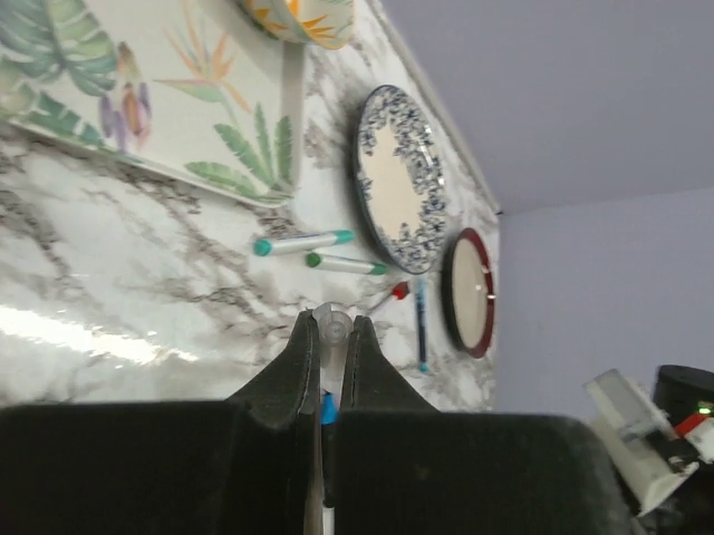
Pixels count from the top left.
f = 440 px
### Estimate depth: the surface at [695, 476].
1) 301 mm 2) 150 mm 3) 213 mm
1)

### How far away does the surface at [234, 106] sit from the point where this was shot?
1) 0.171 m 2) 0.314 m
2)

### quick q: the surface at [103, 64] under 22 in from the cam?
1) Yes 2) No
1)

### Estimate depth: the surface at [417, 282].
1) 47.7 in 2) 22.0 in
2)

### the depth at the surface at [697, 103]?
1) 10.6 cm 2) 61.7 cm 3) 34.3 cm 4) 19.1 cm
2)

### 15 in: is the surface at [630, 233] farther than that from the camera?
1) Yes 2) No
1)

